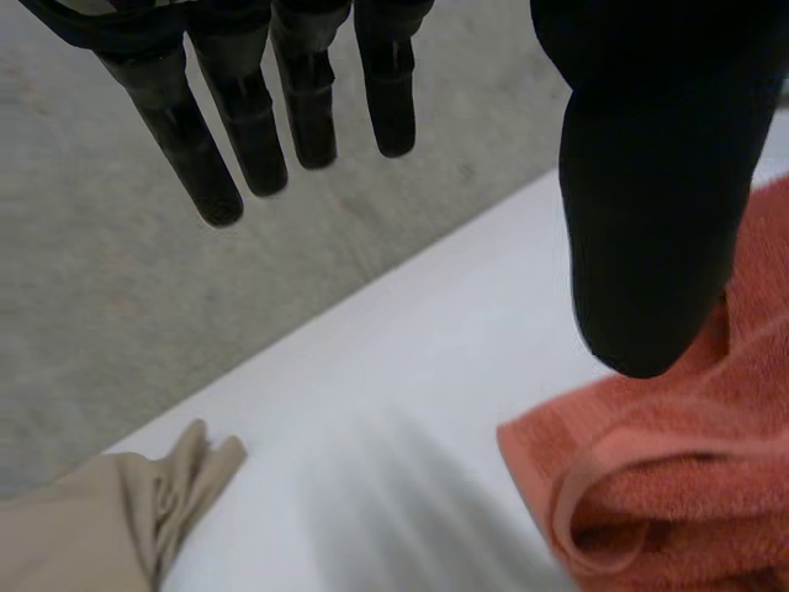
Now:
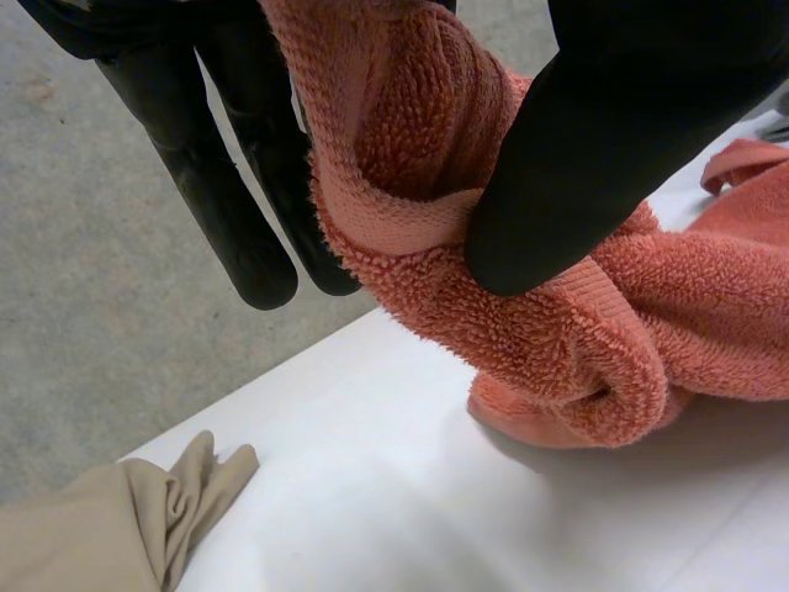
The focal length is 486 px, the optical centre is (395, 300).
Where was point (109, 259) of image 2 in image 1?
[100, 248]
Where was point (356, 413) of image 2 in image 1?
[337, 406]
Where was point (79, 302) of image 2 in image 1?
[75, 292]
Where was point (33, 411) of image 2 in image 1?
[42, 395]
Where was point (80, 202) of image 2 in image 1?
[67, 194]
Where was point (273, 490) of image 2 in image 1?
[255, 484]
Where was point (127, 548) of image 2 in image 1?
[118, 544]
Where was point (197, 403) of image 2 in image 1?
[197, 383]
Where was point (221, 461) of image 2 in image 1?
[214, 448]
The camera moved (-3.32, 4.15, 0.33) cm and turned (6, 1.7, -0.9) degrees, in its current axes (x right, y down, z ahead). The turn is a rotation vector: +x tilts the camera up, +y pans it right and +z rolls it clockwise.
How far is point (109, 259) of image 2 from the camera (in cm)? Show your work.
In image 1: (100, 248)
Lens distortion: small
With the camera's turn undone = (100, 248) rotated by (-6, -1.7, 0.9) degrees = (82, 294)
Disparity in y = 294 - 259 = 35 px
Pixels from centre = 294 - 300 = -6 px
Depth = (focal length · move down - pixels from centre · move ahead) / disparity = (486 · 4.15 - (-6) · 0.33) / 35 = (2016.9 - (-1.98)) / 35 = 2018.88 / 35 = 57.7 cm
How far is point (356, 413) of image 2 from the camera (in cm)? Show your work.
In image 1: (337, 406)
Lens distortion: small
With the camera's turn undone = (337, 406) rotated by (-6, -1.7, 0.9) degrees = (318, 460)
Disparity in y = 460 - 413 = 47 px
Pixels from centre = 460 - 300 = 160 px
Depth = (focal length · move down - pixels from centre · move ahead) / disparity = (486 · 4.15 - 160 · 0.33) / 47 = (2016.9 - 52.8) / 47 = 1964.1 / 47 = 41.8 cm
